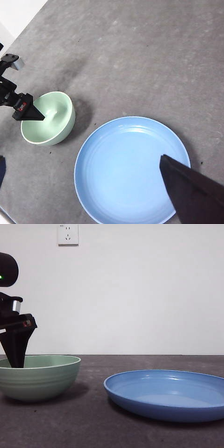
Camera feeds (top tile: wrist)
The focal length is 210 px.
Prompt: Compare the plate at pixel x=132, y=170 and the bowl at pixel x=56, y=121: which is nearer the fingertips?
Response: plate

